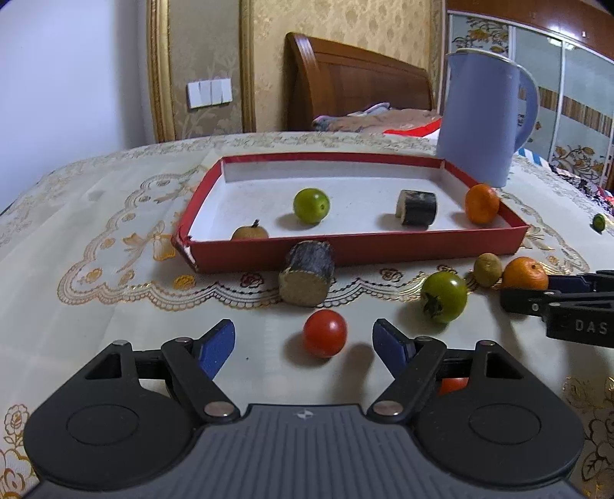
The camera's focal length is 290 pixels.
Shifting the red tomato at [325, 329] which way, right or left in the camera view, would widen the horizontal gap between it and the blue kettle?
Left.
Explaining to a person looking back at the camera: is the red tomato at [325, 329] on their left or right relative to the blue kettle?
Right.
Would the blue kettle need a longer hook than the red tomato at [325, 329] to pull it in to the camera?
Yes.
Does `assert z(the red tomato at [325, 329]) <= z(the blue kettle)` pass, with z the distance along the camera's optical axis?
Yes.
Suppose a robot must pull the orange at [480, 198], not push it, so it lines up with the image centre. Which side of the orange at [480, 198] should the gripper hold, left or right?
Left.
